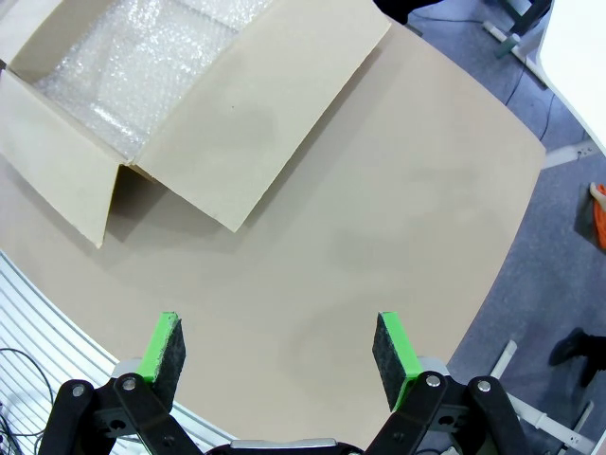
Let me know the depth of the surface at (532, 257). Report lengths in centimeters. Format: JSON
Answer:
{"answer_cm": 138.3}
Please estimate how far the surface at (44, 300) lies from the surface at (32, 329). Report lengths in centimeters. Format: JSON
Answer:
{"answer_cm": 5.3}
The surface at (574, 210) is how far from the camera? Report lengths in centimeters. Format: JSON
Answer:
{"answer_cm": 143.1}
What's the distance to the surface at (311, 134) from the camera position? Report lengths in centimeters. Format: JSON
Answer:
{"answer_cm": 40.6}
